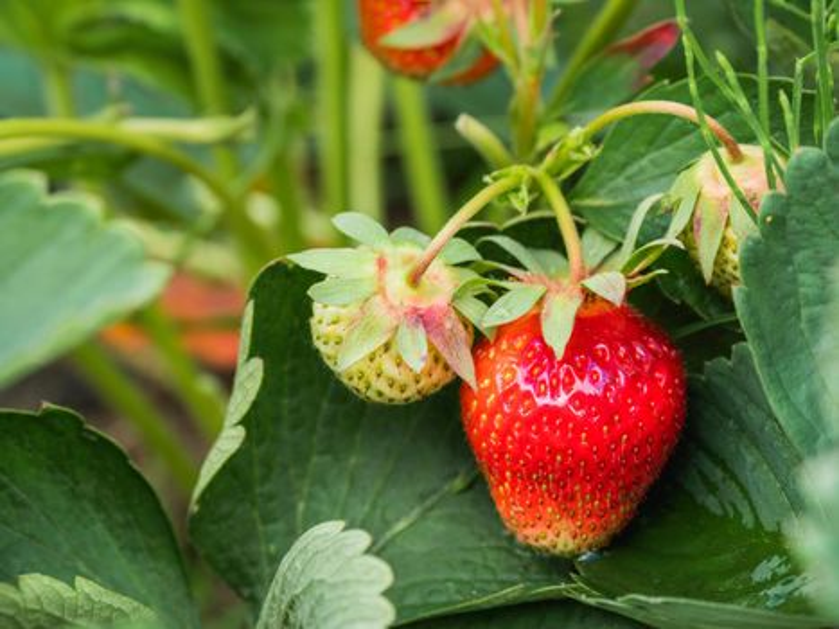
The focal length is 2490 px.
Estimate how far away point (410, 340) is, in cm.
35.7
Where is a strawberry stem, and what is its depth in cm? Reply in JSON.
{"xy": [665, 110], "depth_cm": 36.7}
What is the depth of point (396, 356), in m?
0.362
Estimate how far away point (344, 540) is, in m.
0.350
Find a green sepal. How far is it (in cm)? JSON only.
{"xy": [708, 234], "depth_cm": 36.0}
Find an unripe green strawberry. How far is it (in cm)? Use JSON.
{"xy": [388, 313], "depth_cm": 35.9}
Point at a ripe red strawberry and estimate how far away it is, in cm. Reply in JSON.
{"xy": [574, 425], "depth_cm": 36.0}
